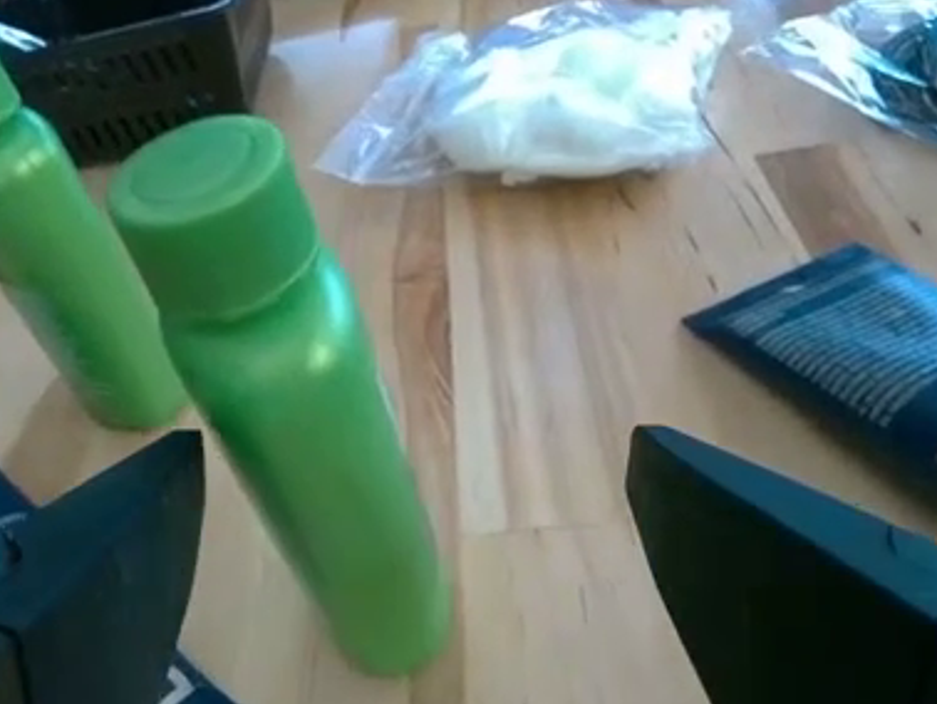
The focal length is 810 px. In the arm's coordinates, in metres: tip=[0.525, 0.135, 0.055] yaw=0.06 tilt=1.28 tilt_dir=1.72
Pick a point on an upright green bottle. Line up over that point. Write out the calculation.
Upright green bottle: pixel (288, 417)
Spot straight below the gripper: (498, 652)
Gap right in the image ≈ -0.015 m
Gap up in the image ≈ -0.004 m
Image right, in the arm's axes = (cos(yaw), sin(yaw)) = (cos(0.06), sin(0.06)) = (0.998, 0.060)
Image up, in the arm's axes = (-sin(yaw), cos(yaw)) = (-0.060, 0.998)
Move = gap right × image right + gap up × image up = -0.015 × (0.998, 0.060) + (-0.004) × (-0.060, 0.998) = (-0.015, -0.005) m
Target = tip + move = (0.525, 0.135) + (-0.015, -0.005) = (0.510, 0.130) m
Length of the move = √((-0.015)² + (-0.005)²) = 0.016 m
Lined up before moving (within 0.02 m)? 0.016 < 0.02, so yes
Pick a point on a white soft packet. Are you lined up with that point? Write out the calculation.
White soft packet: pixel (576, 83)
Spot straight below the gripper: (498, 652)
Gap right in the image ≈ 0.047 m
Gap up in the image ≈ 0.142 m
Image right, in the arm's axes = (cos(yaw), sin(yaw)) = (cos(0.06), sin(0.06)) = (0.998, 0.060)
Image up, in the arm's axes = (-sin(yaw), cos(yaw)) = (-0.060, 0.998)
Move = gap right × image right + gap up × image up = 0.047 × (0.998, 0.060) + 0.142 × (-0.060, 0.998) = (0.038, 0.145) m
Target = tip + move = (0.525, 0.135) + (0.038, 0.145) = (0.563, 0.280) m
Length of the move = √(0.038² + 0.145²) = 0.150 m
Lined up (within 0.02 m)? 0.150 ≥ 0.02, so no
